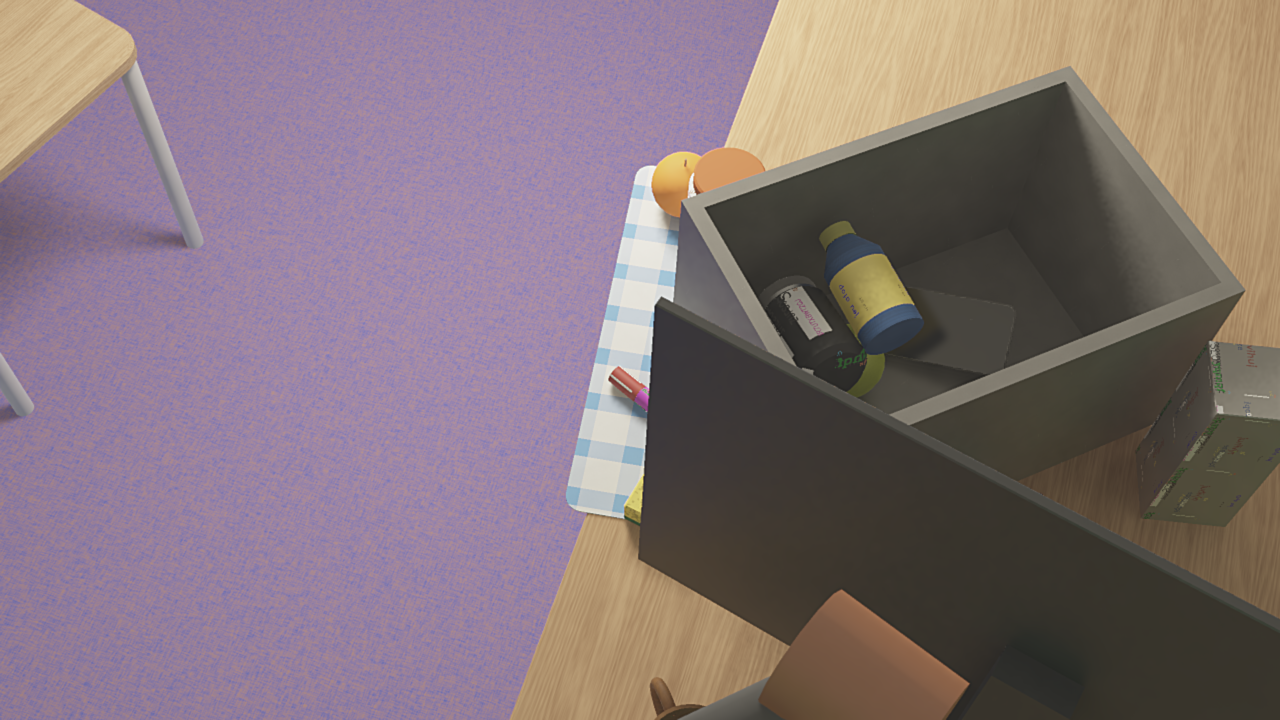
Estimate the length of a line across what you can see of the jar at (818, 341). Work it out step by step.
Physical size ≈ 11.5 cm
Edges: (776, 281), (851, 387)
Size in pixels = √((851 − 776)² + (387 − 281)²) = 130 px
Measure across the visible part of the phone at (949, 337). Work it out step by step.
Physical size ≈ 6.7 cm
Edges: (944, 366), (958, 295)
Size in pixels = √((958 − 944)² + (366 − 295)²) = 72 px
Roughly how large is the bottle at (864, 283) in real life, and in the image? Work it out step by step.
Physical size ≈ 12.1 cm
Edges: (831, 225), (899, 345)
Size in pixels = √((899 − 831)² + (345 − 225)²) = 138 px
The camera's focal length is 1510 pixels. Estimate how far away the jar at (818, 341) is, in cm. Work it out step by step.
Depth = focal length × physical size ÷ size in pixels = 1510 × 11.5 ÷ 130 = 133.6 cm
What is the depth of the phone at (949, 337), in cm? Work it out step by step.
Depth = focal length × physical size ÷ size in pixels = 1510 × 6.7 ÷ 72 = 140.5 cm
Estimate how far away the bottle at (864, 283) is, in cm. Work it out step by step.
Depth = focal length × physical size ÷ size in pixels = 1510 × 12.1 ÷ 138 = 132.4 cm
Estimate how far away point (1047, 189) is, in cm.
141.2
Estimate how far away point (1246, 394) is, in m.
1.194
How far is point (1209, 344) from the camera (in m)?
1.218
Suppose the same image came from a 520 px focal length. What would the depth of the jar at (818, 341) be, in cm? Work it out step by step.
Depth = focal length × physical size ÷ size in pixels = 520 × 11.5 ÷ 130 = 46.0 cm
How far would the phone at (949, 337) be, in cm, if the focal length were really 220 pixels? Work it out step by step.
Depth = focal length × physical size ÷ size in pixels = 220 × 6.7 ÷ 72 = 20.5 cm
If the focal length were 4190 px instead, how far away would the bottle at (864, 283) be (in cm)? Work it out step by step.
Depth = focal length × physical size ÷ size in pixels = 4190 × 12.1 ÷ 138 = 367.4 cm
